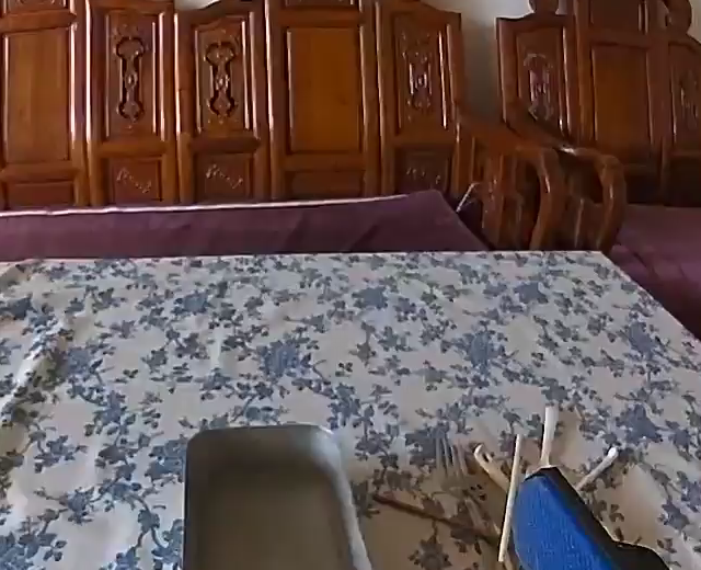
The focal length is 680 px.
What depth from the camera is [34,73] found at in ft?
4.82

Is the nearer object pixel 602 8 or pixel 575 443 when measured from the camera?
pixel 575 443

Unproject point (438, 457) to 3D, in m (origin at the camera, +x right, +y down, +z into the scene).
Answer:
(0.083, 0.156, 0.599)

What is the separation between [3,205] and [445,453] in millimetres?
1362

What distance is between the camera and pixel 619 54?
165.7cm

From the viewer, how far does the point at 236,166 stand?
1.59 metres

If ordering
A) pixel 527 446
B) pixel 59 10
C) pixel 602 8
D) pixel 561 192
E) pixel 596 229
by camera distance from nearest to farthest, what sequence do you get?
1. pixel 527 446
2. pixel 561 192
3. pixel 596 229
4. pixel 59 10
5. pixel 602 8

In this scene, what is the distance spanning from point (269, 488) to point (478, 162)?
1.11m

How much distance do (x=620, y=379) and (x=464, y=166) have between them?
0.94m

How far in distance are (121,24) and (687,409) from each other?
4.722 feet

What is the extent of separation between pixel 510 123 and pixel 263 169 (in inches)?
24.45

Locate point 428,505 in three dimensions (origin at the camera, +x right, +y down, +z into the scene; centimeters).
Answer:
(6.9, 18.2, 53.9)

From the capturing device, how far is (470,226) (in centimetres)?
149.1

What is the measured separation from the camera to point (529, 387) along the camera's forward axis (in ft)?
2.34

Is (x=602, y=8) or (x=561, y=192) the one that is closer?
(x=561, y=192)

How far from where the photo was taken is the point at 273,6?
1521 millimetres

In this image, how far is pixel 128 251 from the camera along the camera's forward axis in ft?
4.25

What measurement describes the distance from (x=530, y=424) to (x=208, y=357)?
354 mm

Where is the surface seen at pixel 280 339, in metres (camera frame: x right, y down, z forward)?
(-0.080, 0.063, 0.777)

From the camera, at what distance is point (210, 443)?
0.53 meters

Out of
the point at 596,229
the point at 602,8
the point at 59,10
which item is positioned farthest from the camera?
the point at 602,8

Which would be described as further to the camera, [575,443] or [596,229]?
[596,229]

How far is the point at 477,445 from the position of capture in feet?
2.03
